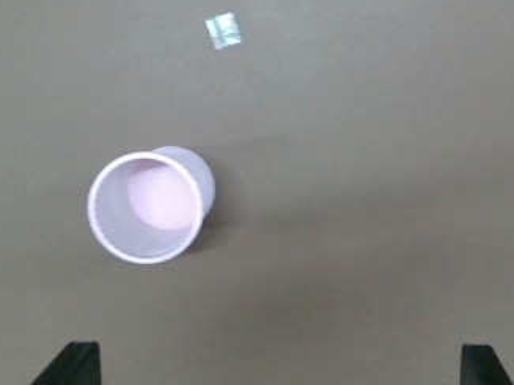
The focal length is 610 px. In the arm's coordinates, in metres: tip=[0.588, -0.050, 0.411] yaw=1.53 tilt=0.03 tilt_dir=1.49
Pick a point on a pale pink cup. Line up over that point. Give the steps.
Pale pink cup: pixel (146, 205)
Going straight down, the gripper lands at: (297, 155)
Offset right in the image ≈ -0.140 m
Offset up in the image ≈ -0.042 m
Image right, in the arm's axes = (cos(yaw), sin(yaw)) = (cos(1.53), sin(1.53)) = (0.041, 0.999)
Image up, in the arm's axes = (-sin(yaw), cos(yaw)) = (-0.999, 0.041)
Move = offset right × image right + offset up × image up = -0.140 × (0.041, 0.999) + (-0.042) × (-0.999, 0.041) = (0.036, -0.142) m
Goal = tip + move = (0.588, -0.050) + (0.036, -0.142) = (0.624, -0.192) m
Distance to move = √(0.036² + (-0.142)²) = 0.146 m
Lined up already (within 0.02 m)? 0.146 ≥ 0.02, so no
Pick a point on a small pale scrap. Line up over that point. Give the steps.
Small pale scrap: pixel (223, 30)
Going straight down, the gripper lands at: (297, 155)
Offset right in the image ≈ -0.066 m
Offset up in the image ≈ 0.117 m
Image right, in the arm's axes = (cos(yaw), sin(yaw)) = (cos(1.53), sin(1.53)) = (0.041, 0.999)
Image up, in the arm's axes = (-sin(yaw), cos(yaw)) = (-0.999, 0.041)
Move = offset right × image right + offset up × image up = -0.066 × (0.041, 0.999) + 0.117 × (-0.999, 0.041) = (-0.120, -0.061) m
Goal = tip + move = (0.588, -0.050) + (-0.120, -0.061) = (0.468, -0.111) m
Distance to move = √((-0.120)² + (-0.061)²) = 0.135 m
Lined up already (within 0.02 m)? 0.135 ≥ 0.02, so no
